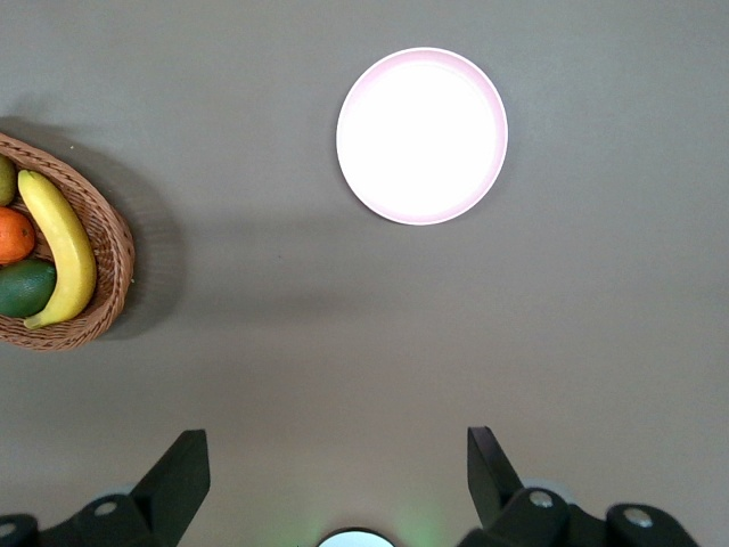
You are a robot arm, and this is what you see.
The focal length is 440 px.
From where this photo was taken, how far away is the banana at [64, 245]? Close to 523 millimeters.
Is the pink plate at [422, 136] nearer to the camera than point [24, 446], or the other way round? That's the pink plate at [422, 136].
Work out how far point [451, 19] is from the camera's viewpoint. Its depth is about 495 millimeters.
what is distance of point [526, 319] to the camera Approximately 581 millimeters.
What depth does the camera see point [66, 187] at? It's about 539 millimeters away.
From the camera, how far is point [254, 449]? 645 millimeters from the camera.
